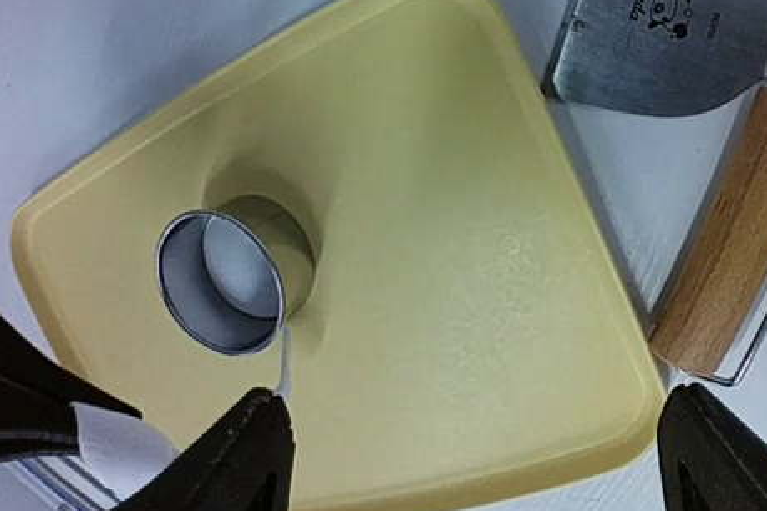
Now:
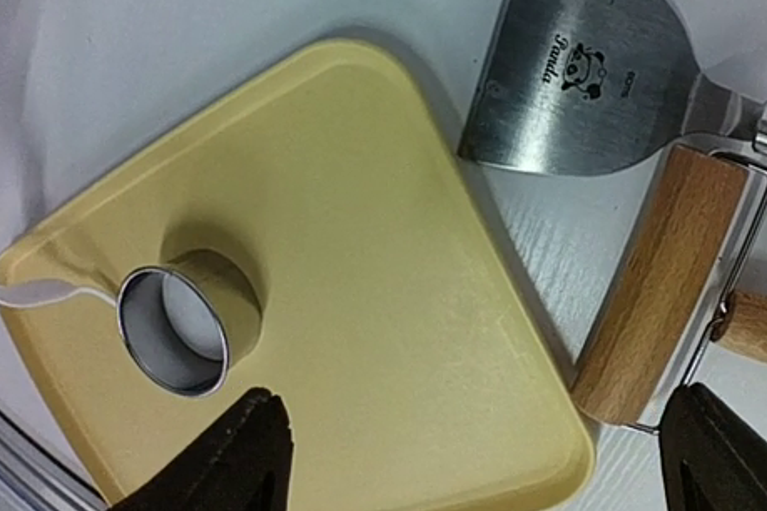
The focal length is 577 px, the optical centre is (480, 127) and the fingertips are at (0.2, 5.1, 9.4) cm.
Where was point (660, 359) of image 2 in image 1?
[746, 304]
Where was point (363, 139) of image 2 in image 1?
[441, 73]
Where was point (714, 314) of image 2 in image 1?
out of view
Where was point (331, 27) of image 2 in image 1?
out of view
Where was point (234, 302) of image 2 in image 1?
[287, 253]
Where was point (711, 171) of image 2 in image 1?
out of view
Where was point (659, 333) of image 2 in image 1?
[747, 276]
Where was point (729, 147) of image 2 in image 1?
out of view
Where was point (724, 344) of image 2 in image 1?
out of view
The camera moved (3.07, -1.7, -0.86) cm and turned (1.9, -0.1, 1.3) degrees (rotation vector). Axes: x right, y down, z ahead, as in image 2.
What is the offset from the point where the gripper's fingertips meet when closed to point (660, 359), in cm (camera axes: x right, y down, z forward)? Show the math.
Match in image 1: (746, 304)
Lens distortion: too large to triangulate
Estimated depth: about 18.8 cm
Right of the camera: about 6.4 cm
Down from the camera: about 8.3 cm
Offset = (right, down, depth) - fingertips = (6.4, 8.3, 18.8) - (0.2, 5.1, 9.4) = (6.2, 3.2, 9.4) cm
Between the fingers? no
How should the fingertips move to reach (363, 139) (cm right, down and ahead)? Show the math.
Match in image 1: (441, 73)
Lens distortion: small
Corrected for the turn = (441, 73) rotated by (-1.9, 0.1, -1.3) degrees = (441, 93)
Shift in x = 441 - 363 = 78 px
Pixels from centre = 441 - 480 = -39 px
Depth = (focal length * move right - pixels from centre * move ahead) / shift = (577 * 3.07 - (-39) * (-0.86)) / 78 = (1771.39 - 33.54) / 78 = 1737.85 / 78 = 22.3 cm
Right of the camera = (x - centre x) * depth / focal length = (363 - 480) * 22.3 / 577 = -4.5 cm
Down from the camera = (y - centre y) * depth / focal length = (139 - 127) * 22.3 / 577 = 0.5 cm
Offset = (right, down, depth) - fingertips = (-4.5, 0.5, 22.3) - (0.2, 5.1, 9.4) = (-4.7, -4.6, 12.9) cm
Between the fingers? no
